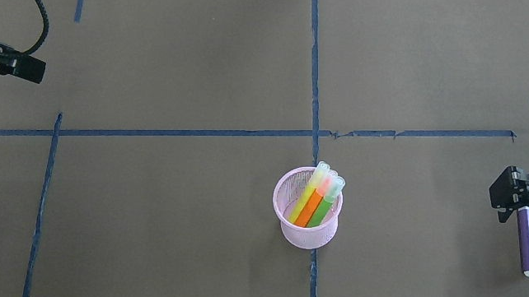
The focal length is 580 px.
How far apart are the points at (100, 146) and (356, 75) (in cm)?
41.9
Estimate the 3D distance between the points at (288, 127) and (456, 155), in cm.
26.4
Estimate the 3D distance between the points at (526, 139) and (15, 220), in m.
0.78
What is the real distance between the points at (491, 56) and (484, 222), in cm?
28.9
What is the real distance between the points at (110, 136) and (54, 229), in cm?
16.3
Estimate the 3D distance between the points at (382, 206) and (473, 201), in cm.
13.6
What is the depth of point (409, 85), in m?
0.93
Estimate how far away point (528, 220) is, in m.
0.84
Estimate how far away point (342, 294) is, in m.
0.81
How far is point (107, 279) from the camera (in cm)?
81.7
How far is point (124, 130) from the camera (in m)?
0.90
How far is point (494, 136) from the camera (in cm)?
89.9
